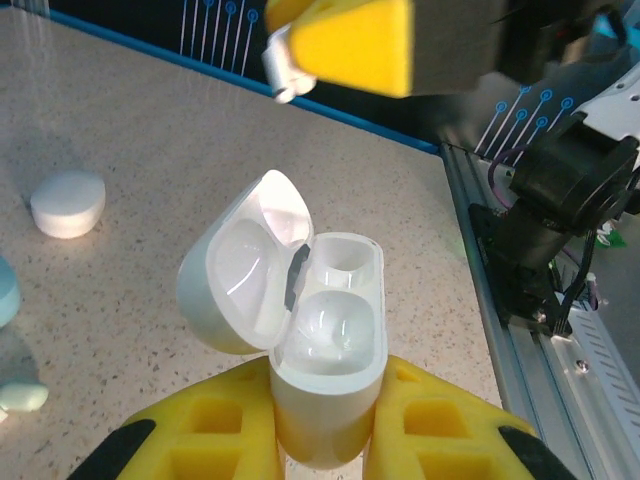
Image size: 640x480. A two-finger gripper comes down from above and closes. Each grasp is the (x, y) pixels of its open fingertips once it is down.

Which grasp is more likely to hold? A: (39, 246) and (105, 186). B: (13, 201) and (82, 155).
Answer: A

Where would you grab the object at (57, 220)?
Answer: [[26, 202], [116, 220]]

